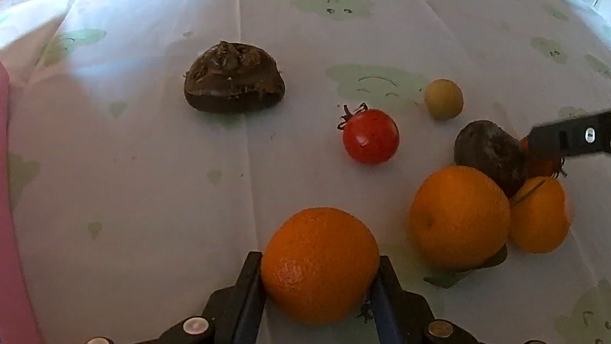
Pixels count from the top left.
Real-world size, the orange at (x=320, y=261) vs the red tomato at (x=371, y=138): the larger one is the orange.
Seen from the camera, the offset of the orange at (x=320, y=261) from the red tomato at (x=371, y=138) is 2.3 cm left, 4.1 cm down and 4.9 cm back.
Along the camera's depth axis, the dark brown fruit at (x=232, y=76) relative to the orange at (x=320, y=261) is farther.
Along the image's vertical axis, the dark brown fruit at (x=232, y=76) is displaced from the red tomato at (x=371, y=138) in this direction: up.
